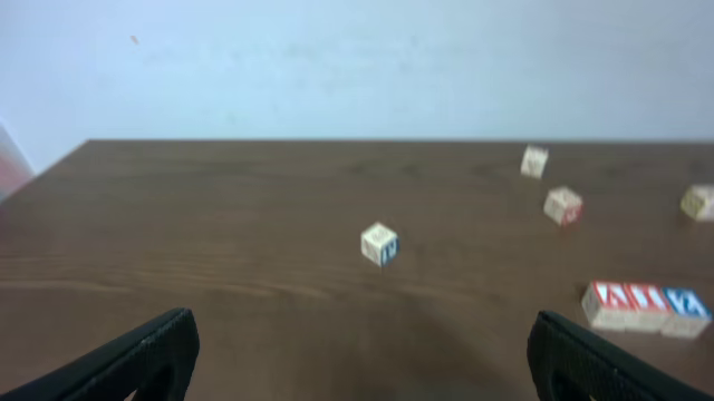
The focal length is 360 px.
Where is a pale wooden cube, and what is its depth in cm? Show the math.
Pixel: (697, 201)
Edges: (697, 185), (697, 219)
Apparent size = 219 − 185 = 34 px
Physical size ≈ 4.5 cm
Distance = focal length × physical size / apparent size = 360 × 4.5 / 34 = 47.6 cm
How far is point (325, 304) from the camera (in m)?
0.376
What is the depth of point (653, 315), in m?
0.326
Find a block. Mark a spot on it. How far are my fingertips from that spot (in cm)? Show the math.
Where the fingertips would meet: at (355, 329), depth ≈ 9.5 cm
Block: at (380, 240), depth ≈ 40.5 cm
Ahead = object depth − fingertip depth = 40.5 − 9.5 = 31.0 cm
Right of the fingertips ≈ 2.5 cm
Down from the fingertips ≈ 0.9 cm
Distance = √(ahead² + right² + down²) = √(31.0² + 2.5² + 0.9²) = 31.1 cm
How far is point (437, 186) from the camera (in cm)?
53.5
